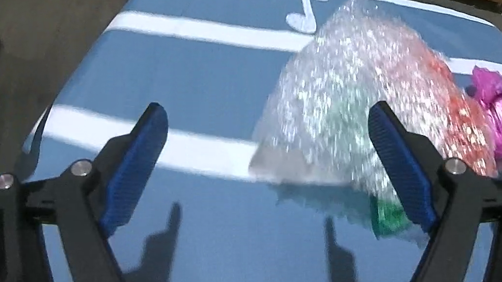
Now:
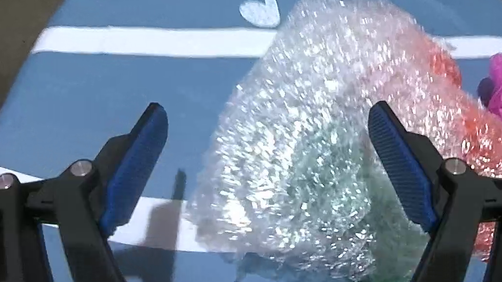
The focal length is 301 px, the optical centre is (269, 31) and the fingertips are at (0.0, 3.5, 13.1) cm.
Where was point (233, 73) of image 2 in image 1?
[278, 62]
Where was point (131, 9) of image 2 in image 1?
[197, 7]
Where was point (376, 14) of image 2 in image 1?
[390, 23]
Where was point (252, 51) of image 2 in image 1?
[294, 47]
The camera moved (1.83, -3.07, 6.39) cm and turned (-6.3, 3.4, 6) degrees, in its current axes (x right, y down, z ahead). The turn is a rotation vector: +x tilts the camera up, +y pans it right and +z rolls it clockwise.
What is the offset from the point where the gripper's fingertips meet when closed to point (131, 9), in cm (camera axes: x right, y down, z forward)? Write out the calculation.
Same point in image 1: (197, 7)
Lens distortion: too large to triangulate
Depth ~ 23.2 cm
Right of the camera ~ -11.6 cm
Down from the camera ~ -1.9 cm
From the fingertips = (right, down, depth) - fingertips = (-11.6, -1.9, 23.2) - (0.0, 3.5, 13.1) = (-11.6, -5.4, 10.1) cm
Is that point where the fingertips would close? no
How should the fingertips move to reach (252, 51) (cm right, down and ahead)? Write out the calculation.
Same point in image 1: (294, 47)
Lens distortion: small
With the camera's turn undone = (294, 47) rotated by (6.3, -3.4, -6) degrees = (276, 12)
Parallax in y = 12 - 51 = -39 px
Pixels from centre = 12 - 31 = -19 px
Depth = (focal length * move down - pixels from centre * move ahead) / parallax = (301 * (-3.07) - (-19) * 6.39) / (-39) = (-924.07 - (-121.41)) / (-39) = -802.66 / (-39) = 20.6 cm
Right of the camera = (x - centre x) * depth / focal length = (252 - 269) * 20.6 / 301 = -1.2 cm
Down from the camera = (y - centre y) * depth / focal length = (51 - 31) * 20.6 / 301 = 1.4 cm
From the fingertips = (right, down, depth) - fingertips = (-1.2, 1.4, 20.6) - (0.0, 3.5, 13.1) = (-1.2, -2.1, 7.5) cm
Is that point where the fingertips would close? no
